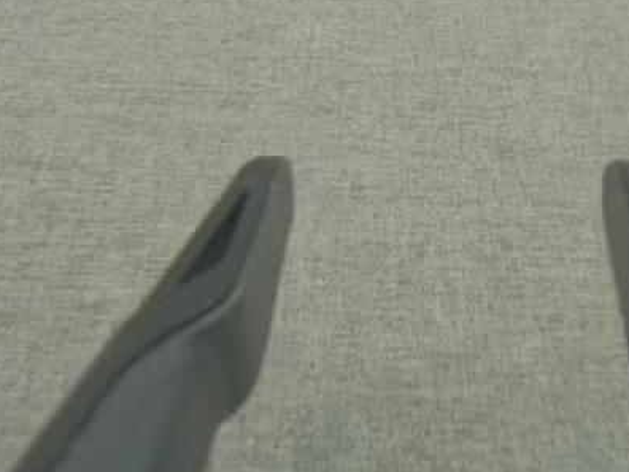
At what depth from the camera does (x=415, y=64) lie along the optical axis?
0.208 metres

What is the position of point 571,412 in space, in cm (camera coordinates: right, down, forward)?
(5.0, 3.4, 14.8)

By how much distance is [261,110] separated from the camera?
0.198m

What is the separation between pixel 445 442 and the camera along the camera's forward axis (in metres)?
0.146

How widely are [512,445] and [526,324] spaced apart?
0.084 ft

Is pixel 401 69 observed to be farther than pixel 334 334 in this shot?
Yes

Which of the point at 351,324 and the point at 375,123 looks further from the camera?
the point at 375,123

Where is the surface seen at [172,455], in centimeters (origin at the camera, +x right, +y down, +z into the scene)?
(-1.2, 2.0, 7.5)

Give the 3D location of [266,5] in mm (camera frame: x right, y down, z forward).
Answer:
(-14, -68, 226)

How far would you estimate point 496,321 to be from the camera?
0.522 feet

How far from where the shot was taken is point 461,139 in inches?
7.48

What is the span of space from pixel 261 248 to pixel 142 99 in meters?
0.122

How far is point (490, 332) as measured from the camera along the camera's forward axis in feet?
0.518

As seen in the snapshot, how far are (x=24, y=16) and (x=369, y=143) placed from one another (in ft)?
0.352

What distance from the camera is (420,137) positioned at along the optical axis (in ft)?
0.624

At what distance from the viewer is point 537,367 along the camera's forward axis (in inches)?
6.03

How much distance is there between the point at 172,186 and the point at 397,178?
52 millimetres

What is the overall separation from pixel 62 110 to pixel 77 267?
4.9cm

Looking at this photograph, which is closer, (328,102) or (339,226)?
(339,226)

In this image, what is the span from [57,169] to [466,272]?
0.318 ft

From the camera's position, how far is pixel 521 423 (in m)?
0.147
